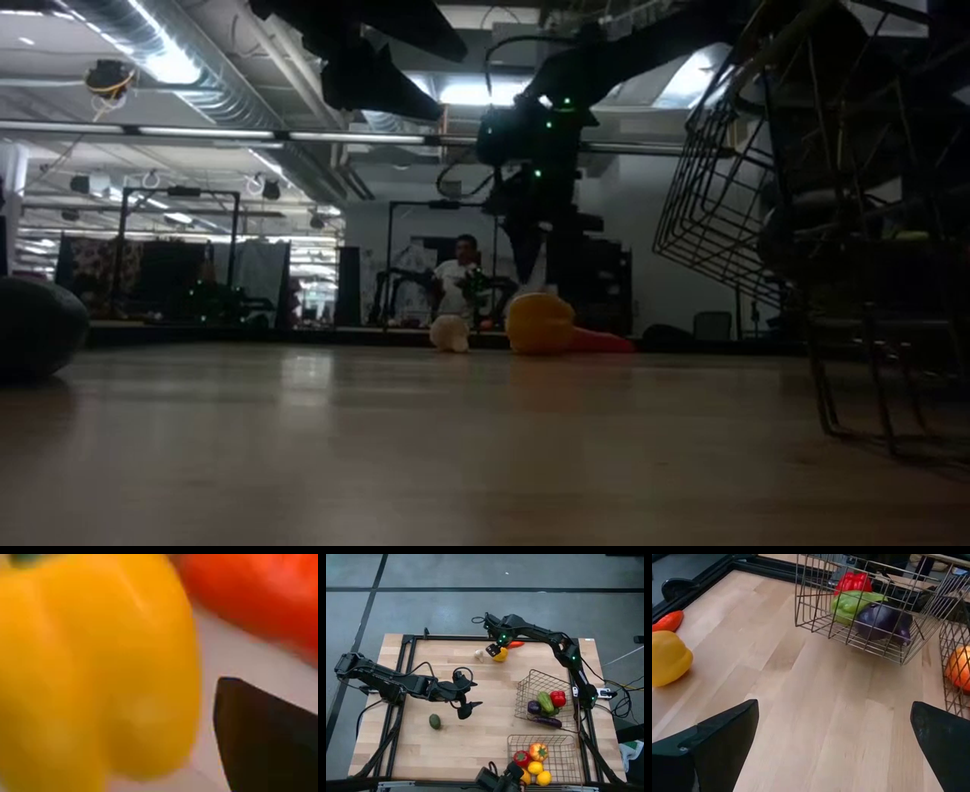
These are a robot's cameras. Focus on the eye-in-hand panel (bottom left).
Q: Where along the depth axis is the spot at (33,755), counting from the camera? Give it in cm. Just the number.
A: 12.6
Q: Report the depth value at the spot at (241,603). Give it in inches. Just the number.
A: 6.6
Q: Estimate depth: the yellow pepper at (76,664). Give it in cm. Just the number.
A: 12.4
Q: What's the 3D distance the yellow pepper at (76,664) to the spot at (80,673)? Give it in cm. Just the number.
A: 0.3
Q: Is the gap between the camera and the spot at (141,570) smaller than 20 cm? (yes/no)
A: yes
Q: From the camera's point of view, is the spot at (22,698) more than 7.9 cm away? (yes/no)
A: yes
